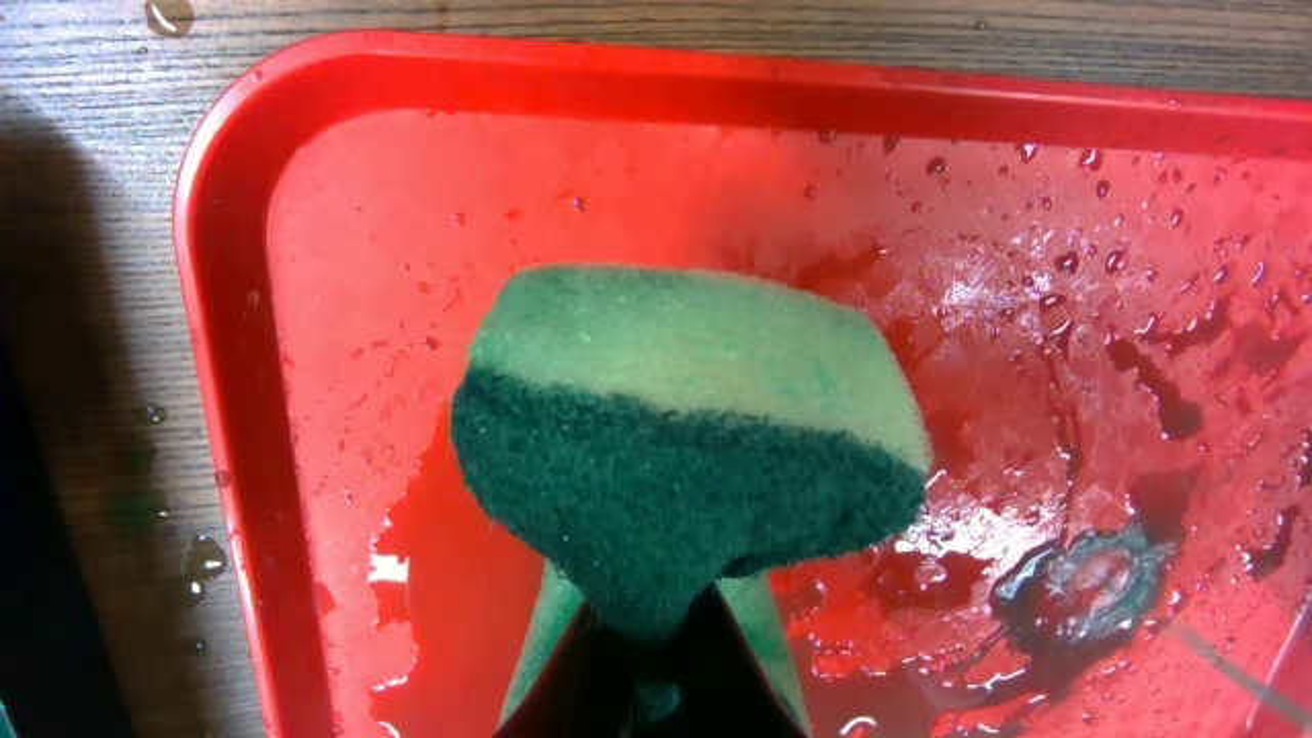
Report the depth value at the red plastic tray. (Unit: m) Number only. 0.207
